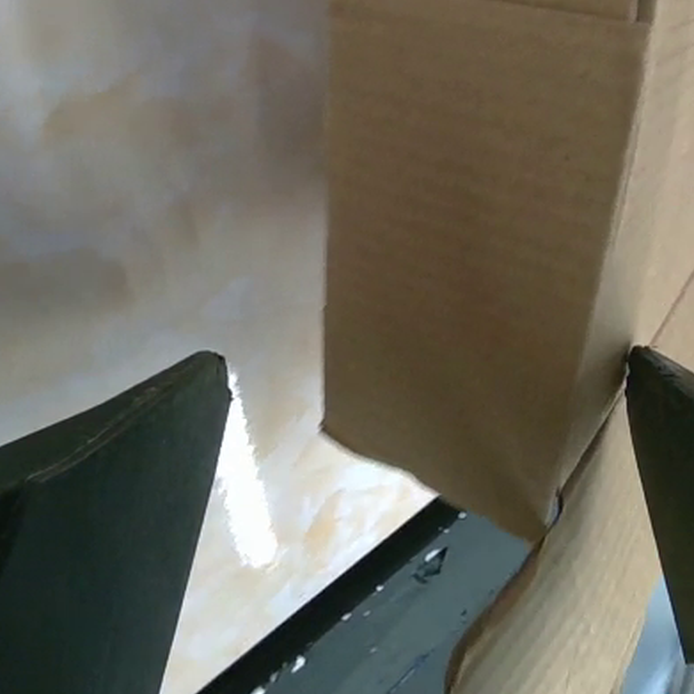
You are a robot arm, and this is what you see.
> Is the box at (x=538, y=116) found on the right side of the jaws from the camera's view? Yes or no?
Yes
